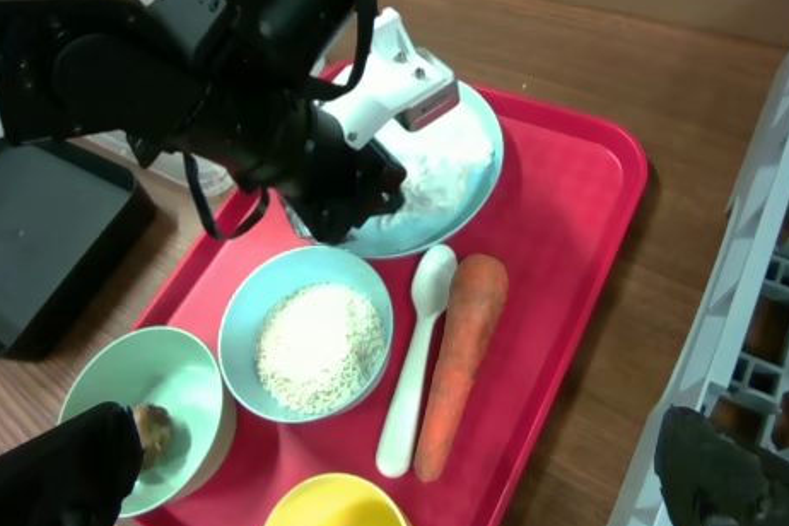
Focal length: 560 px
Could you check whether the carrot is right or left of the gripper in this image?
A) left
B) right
B)
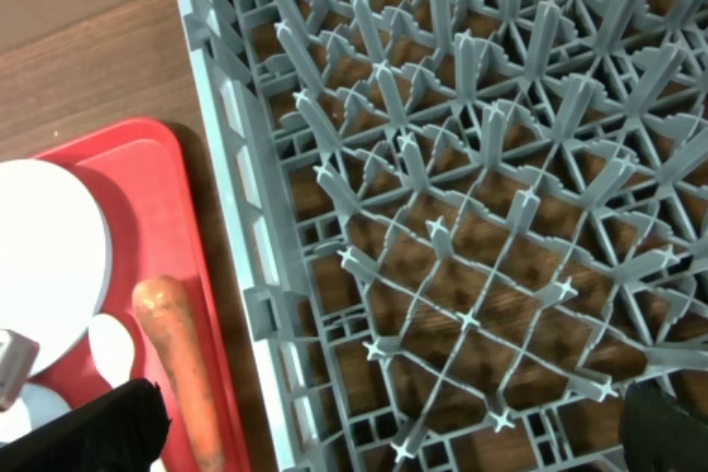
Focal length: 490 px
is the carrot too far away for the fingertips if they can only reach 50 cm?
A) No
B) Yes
A)
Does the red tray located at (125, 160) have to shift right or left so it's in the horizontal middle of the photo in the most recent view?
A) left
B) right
B)
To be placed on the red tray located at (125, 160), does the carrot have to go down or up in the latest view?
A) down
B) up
B)
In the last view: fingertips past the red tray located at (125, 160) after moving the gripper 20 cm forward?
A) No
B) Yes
A)
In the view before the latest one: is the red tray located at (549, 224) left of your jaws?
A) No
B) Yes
A)
